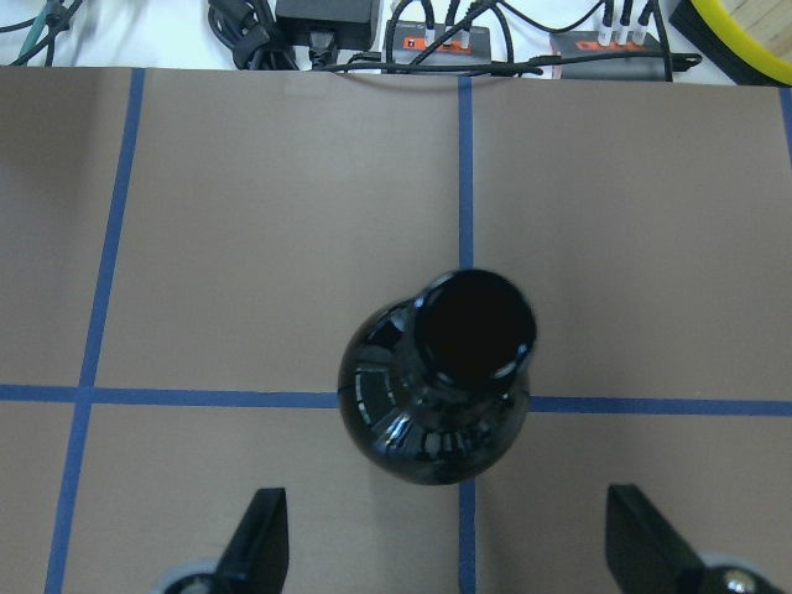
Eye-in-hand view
### How far away is the bottle at 433,376 from the hand's fingertips? Round it.
Approximately 2 in.

